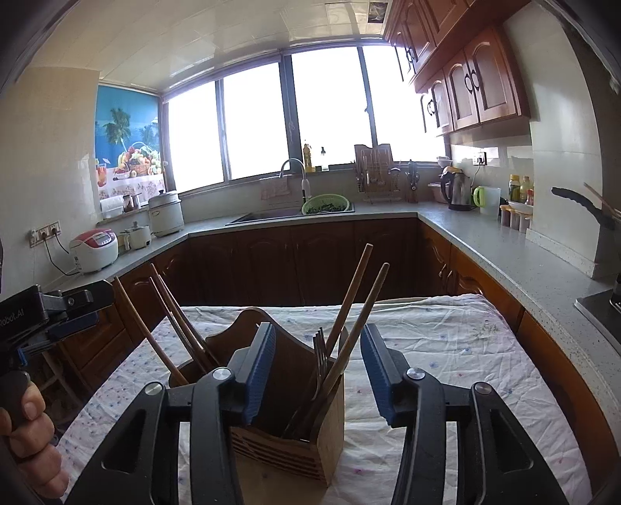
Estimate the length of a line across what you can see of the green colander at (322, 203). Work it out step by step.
Real size ≈ 30.9 cm
Endpoints: (302, 205), (349, 201)
Size in the image = sqrt((349 - 302)^2 + (205 - 201)^2) = 47 px
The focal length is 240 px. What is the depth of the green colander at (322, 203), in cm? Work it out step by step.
Depth = focal length * real size / size in the image = 240 * 30.9 / 47 = 157.8 cm
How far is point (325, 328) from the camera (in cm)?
44.2
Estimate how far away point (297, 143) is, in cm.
181.5
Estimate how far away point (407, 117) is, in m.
1.609
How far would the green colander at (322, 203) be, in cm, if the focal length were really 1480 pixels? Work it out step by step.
Depth = focal length * real size / size in the image = 1480 * 30.9 / 47 = 973.0 cm
